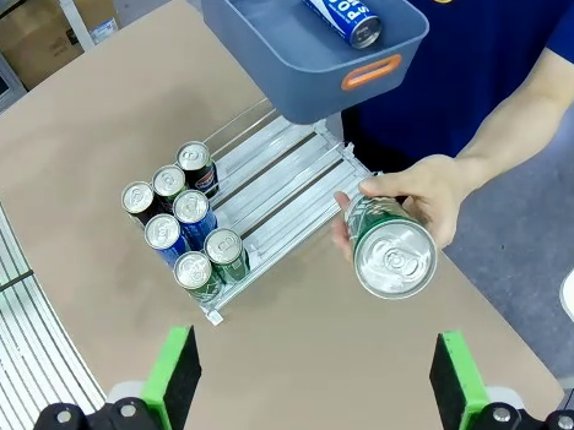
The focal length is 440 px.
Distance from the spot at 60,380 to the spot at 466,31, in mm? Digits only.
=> 954
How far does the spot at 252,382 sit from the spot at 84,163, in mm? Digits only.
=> 518
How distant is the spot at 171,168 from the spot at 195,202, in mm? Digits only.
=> 81
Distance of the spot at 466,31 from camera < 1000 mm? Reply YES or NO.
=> YES
